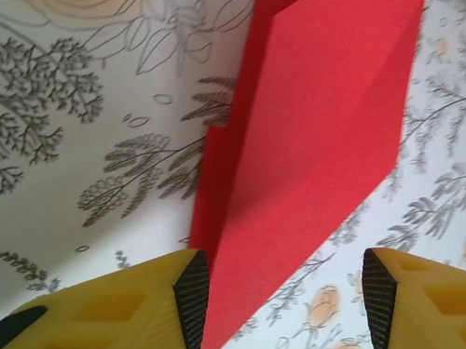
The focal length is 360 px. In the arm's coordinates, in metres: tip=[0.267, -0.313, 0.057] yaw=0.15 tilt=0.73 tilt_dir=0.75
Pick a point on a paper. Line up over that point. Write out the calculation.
Paper: pixel (323, 122)
Where the gripper would land: (231, 234)
Error right in the picture ≈ 0.032 m
Error up in the picture ≈ 0.035 m
Picture right, in the arm's axes = (cos(yaw), sin(yaw)) = (cos(0.15), sin(0.15)) = (0.989, 0.149)
Picture up, in the arm's axes = (-sin(yaw), cos(yaw)) = (-0.149, 0.989)
Move = error right · picture right + error up · picture up = 0.032 · (0.989, 0.149) + 0.035 · (-0.149, 0.989) = (0.026, 0.039) m
Goal = tip + move = (0.267, -0.313) + (0.026, 0.039) = (0.293, -0.274) m
Distance to move = √(0.026² + 0.039²) = 0.047 m
Already lined up (within 0.02 m)? 0.047 ≥ 0.02, so no
